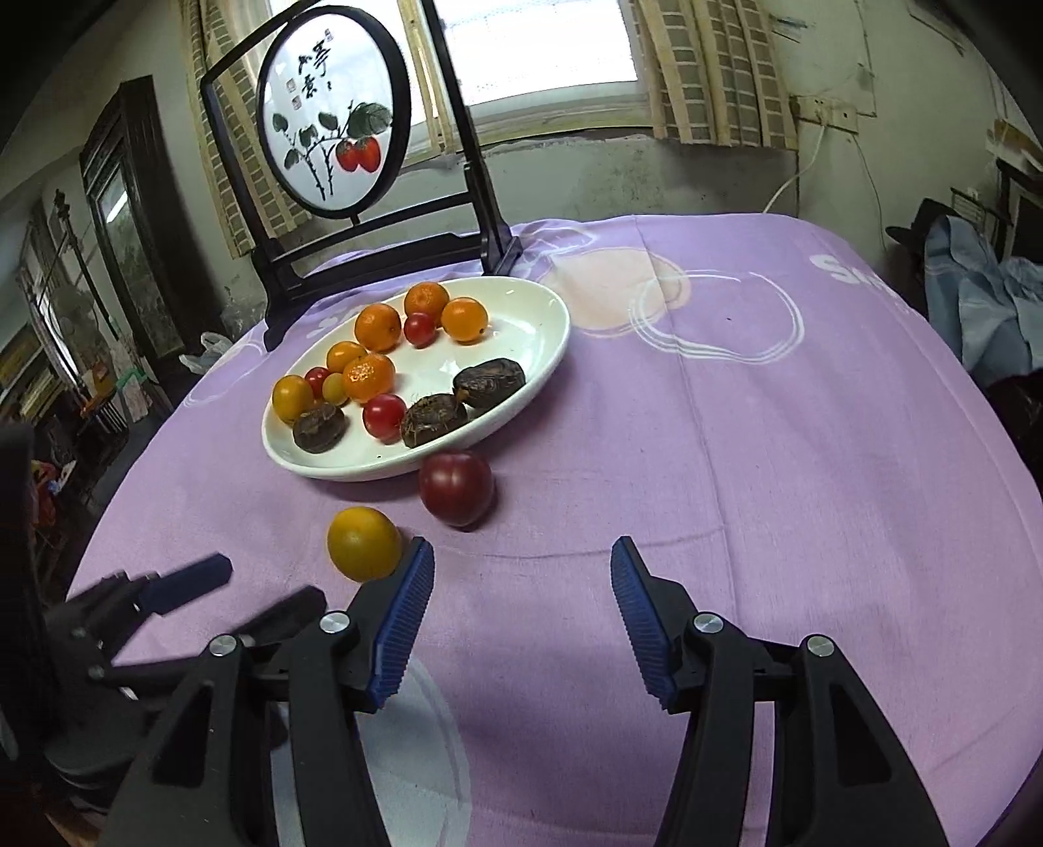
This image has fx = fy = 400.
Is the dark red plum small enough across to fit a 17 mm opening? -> No.
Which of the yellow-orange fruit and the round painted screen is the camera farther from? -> The round painted screen.
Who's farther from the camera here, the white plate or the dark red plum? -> The white plate.
